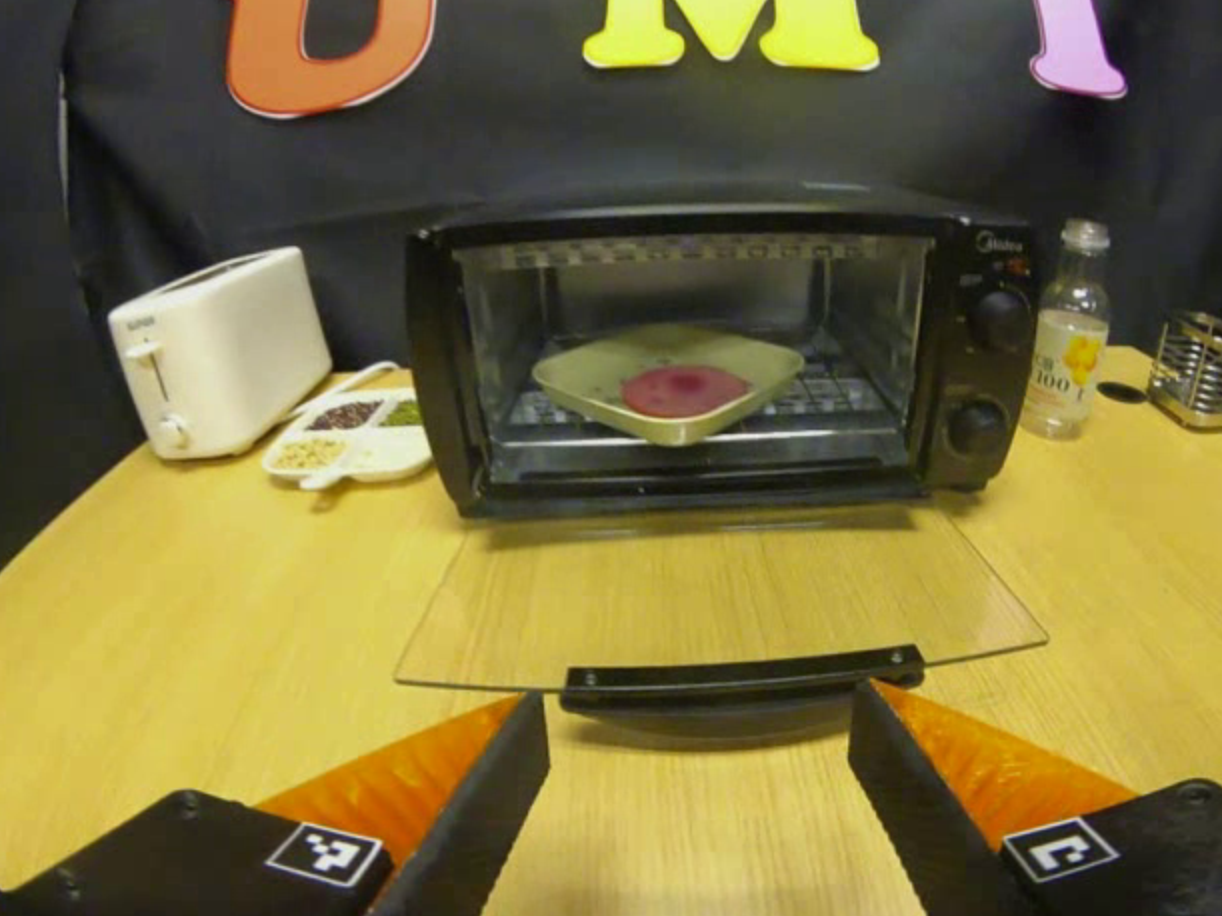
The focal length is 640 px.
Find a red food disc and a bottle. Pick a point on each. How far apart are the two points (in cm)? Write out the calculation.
Red food disc: pixel (685, 393), depth: about 36.8 cm
Bottle: pixel (1071, 337), depth: about 38.6 cm
Gap in the image plane: about 27.1 cm
Depth gap = 38.6 - 36.8 = 1.8 cm
Straight-line distance = sqrt(gap in the image plane^2 + depth gap^2) = sqrt(27.1^2 + 1.8^2) = 27.2 cm
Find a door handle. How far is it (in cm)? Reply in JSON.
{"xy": [741, 681], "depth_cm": 21.0}
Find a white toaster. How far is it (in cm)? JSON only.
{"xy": [217, 347], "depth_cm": 38.6}
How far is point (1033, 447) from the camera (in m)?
0.421
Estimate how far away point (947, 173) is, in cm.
62.5
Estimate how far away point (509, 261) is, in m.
0.280
